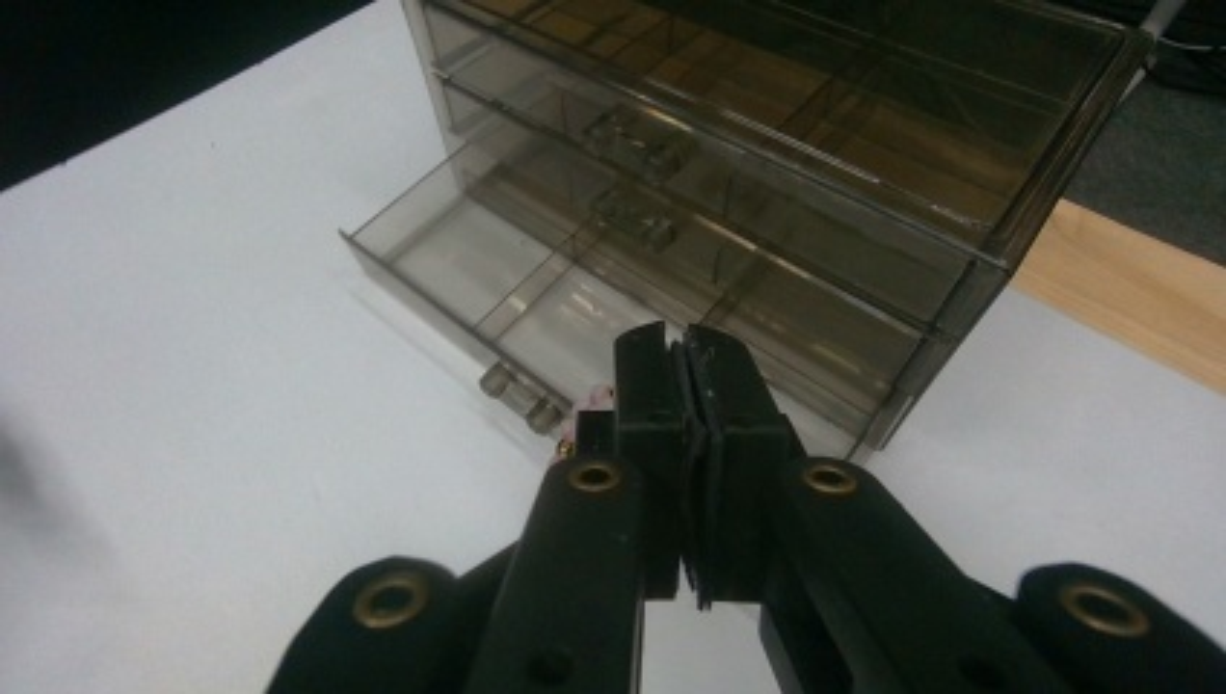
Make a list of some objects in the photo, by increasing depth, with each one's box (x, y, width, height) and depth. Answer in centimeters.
1. clear plastic drawer organizer: [347, 0, 801, 457], 16.9 cm
2. wooden plank: [1012, 202, 214, 191], 29.2 cm

